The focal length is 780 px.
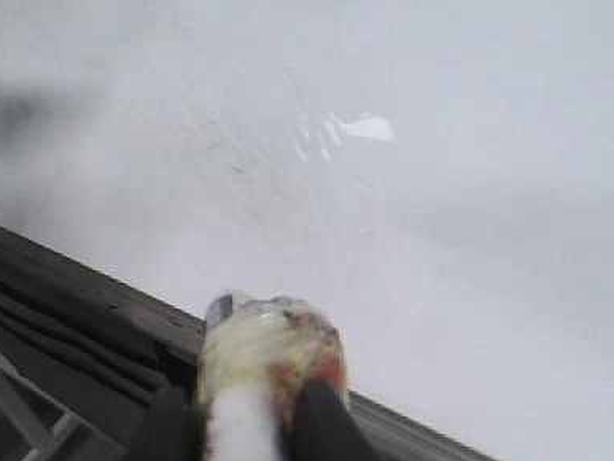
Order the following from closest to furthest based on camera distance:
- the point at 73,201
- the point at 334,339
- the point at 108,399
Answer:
the point at 334,339 → the point at 73,201 → the point at 108,399

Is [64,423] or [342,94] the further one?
[64,423]

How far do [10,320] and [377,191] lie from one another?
1.720ft

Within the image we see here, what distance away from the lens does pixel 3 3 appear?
0.46 m

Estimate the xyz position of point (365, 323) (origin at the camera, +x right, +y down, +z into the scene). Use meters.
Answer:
(0.024, 0.039, 0.328)

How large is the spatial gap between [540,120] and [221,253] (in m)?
0.16

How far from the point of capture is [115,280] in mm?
420

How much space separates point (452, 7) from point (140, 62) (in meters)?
0.17

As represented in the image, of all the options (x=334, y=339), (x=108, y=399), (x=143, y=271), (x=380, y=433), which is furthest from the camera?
(x=108, y=399)

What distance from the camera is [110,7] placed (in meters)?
0.41

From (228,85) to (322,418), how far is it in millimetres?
282

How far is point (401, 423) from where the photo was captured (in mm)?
320

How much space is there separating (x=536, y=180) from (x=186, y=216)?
17.4cm

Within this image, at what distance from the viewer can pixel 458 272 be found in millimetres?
301

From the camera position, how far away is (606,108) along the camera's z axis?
26.6 cm

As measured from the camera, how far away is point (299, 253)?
345 mm

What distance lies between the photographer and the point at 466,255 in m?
0.30

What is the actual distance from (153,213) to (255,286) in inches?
2.96

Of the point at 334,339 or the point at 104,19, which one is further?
the point at 104,19

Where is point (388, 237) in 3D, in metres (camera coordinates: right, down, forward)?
(0.033, 0.003, 0.318)

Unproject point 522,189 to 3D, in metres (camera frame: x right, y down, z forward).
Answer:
(0.076, -0.014, 0.284)

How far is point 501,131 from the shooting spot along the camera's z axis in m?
0.29

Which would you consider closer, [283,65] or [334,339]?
[334,339]
